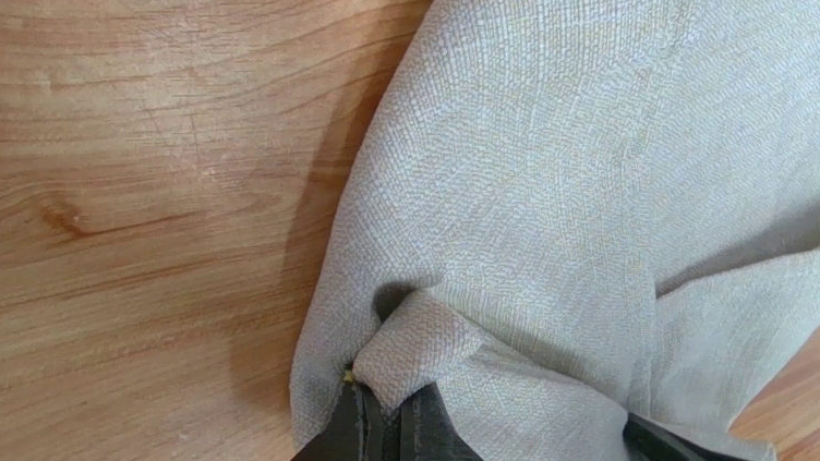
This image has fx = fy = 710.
* **the napkin @ (655, 112) lateral offset from jaws:** Right: 6.7 centimeters
* **the napkin @ (655, 112) approach depth from the jaw tips:** 7.4 centimeters
